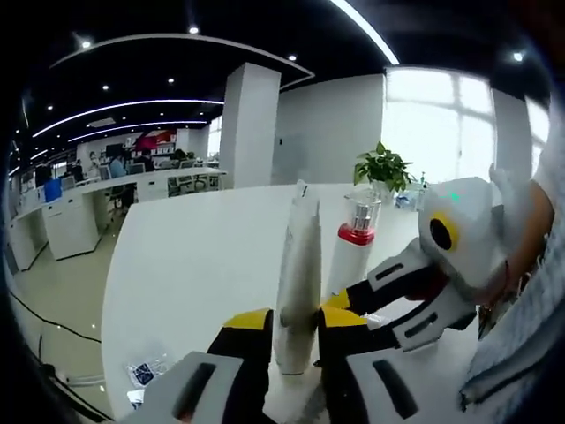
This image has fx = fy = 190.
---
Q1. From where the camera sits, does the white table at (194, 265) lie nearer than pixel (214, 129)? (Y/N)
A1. Y

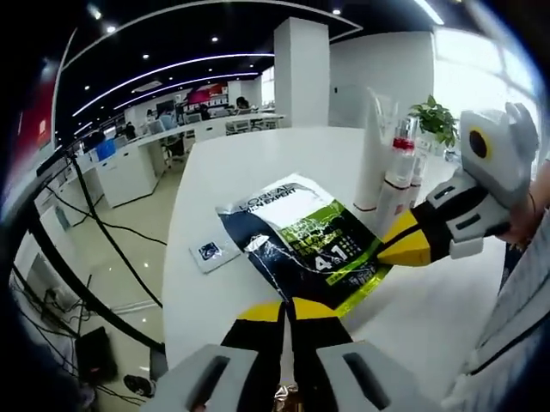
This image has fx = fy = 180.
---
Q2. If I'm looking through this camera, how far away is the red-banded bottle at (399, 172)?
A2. 17 cm

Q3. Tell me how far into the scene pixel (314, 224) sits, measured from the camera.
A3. 16 cm

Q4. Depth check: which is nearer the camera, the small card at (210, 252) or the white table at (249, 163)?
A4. the small card

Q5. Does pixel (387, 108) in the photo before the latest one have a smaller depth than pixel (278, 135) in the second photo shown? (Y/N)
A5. N

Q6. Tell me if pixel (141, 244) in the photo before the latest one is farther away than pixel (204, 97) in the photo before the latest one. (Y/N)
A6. N

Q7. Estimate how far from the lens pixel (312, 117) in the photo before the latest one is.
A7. 299 cm

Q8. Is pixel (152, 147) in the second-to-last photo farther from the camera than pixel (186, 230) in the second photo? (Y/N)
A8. Y

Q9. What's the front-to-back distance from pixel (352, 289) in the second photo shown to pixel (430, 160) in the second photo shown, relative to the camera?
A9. 48 cm

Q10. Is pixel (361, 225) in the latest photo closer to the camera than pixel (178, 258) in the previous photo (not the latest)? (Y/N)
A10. Y

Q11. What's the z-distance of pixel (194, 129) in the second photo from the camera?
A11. 182 cm

